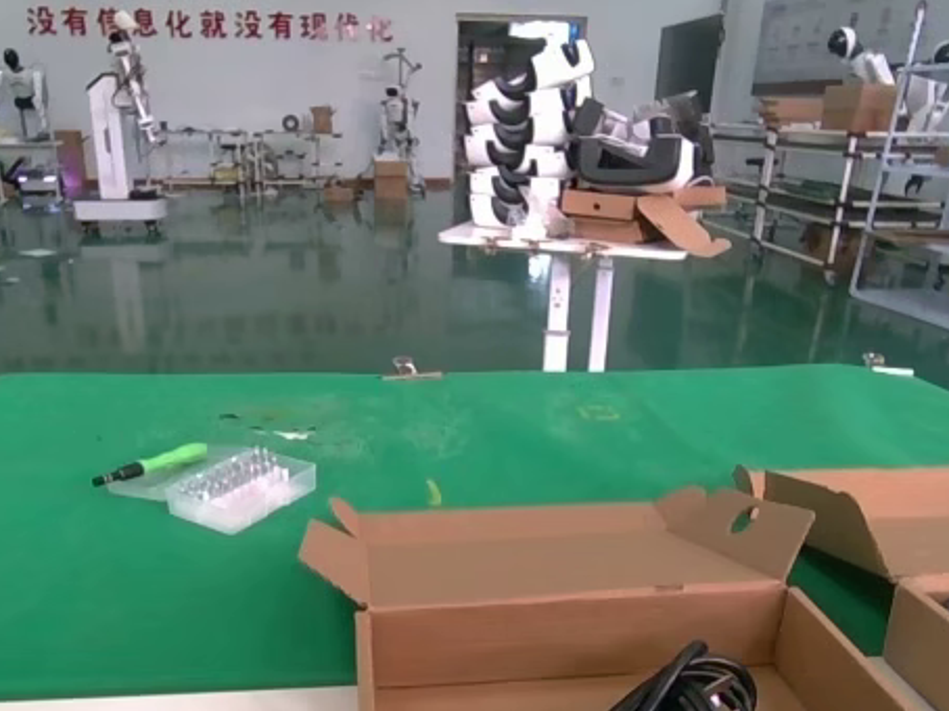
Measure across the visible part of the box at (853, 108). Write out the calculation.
Actual size ≈ 36.8 cm
Endpoints: (822, 108), (893, 108)
Apparent size = 893 − 822 = 71 px
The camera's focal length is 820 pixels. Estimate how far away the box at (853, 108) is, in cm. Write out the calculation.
Distance = focal length × actual size / apparent size = 820 × 36.8 / 71 = 425.0 cm
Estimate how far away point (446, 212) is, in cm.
624.0
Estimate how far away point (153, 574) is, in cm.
58.4
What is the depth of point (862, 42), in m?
5.008
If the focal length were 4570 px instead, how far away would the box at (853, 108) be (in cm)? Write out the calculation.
Distance = focal length × actual size / apparent size = 4570 × 36.8 / 71 = 2368.7 cm
